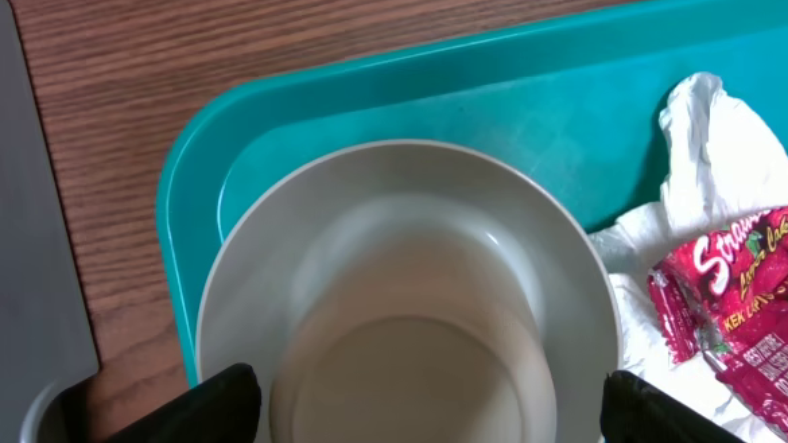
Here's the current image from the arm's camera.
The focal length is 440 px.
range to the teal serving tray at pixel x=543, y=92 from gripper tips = 5 inches
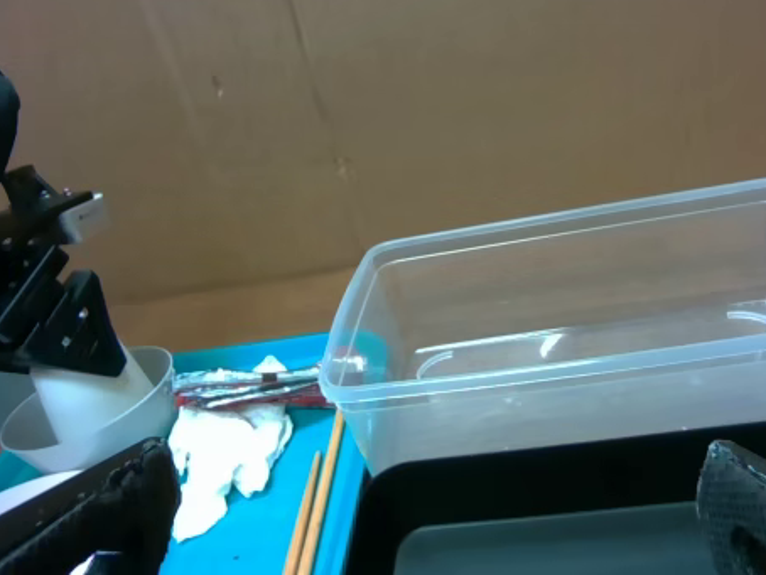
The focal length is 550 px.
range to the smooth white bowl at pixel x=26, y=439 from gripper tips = 17 inches
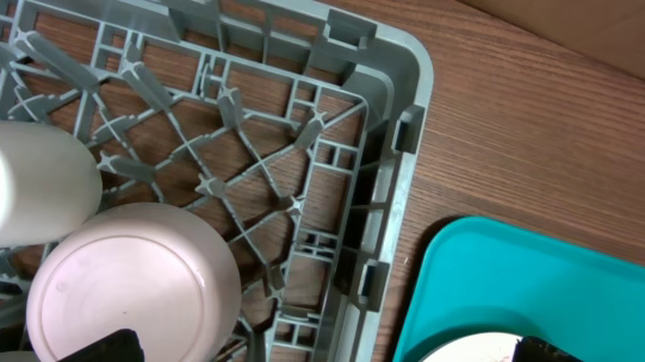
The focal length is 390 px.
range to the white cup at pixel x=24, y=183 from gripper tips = 7 inches
